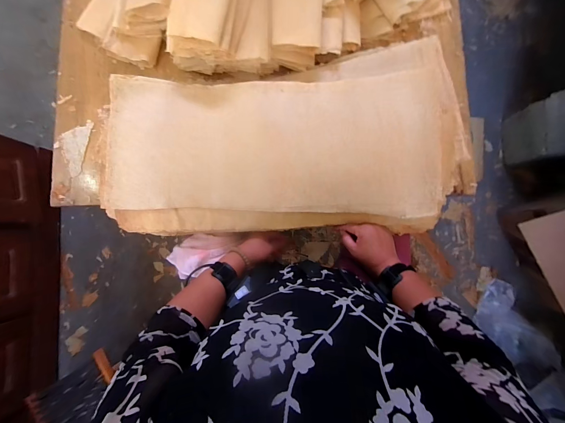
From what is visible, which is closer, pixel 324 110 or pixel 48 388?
pixel 324 110

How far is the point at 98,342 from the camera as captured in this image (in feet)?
3.608

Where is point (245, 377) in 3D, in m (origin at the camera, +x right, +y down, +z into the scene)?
(-0.033, 0.150, 0.245)

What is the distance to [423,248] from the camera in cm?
106.3

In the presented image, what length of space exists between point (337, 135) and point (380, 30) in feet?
1.037

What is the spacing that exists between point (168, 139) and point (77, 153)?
28.5 centimetres

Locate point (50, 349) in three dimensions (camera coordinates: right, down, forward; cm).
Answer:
(-91.4, 54.4, 106.8)

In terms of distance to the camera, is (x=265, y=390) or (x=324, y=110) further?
(x=324, y=110)

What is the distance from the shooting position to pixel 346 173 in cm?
55.1

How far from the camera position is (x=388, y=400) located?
229 millimetres

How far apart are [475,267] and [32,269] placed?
5.570 feet

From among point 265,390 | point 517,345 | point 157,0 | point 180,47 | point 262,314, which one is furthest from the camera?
point 517,345

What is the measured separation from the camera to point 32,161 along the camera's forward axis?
1.043 metres

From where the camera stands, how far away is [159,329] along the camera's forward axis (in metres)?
0.421

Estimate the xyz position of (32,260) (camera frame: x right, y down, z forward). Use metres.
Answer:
(-0.946, 0.187, 1.024)

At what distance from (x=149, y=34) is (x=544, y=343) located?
1.588 m

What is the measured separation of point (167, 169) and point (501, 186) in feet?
3.934

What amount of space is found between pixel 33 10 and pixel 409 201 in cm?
187.5

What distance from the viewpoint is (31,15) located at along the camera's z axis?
1286mm

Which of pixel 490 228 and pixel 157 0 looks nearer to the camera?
pixel 157 0

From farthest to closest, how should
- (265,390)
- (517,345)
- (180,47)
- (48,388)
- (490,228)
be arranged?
1. (490,228)
2. (517,345)
3. (48,388)
4. (180,47)
5. (265,390)

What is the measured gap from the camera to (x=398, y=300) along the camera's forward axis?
0.501m

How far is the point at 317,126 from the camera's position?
54.8cm
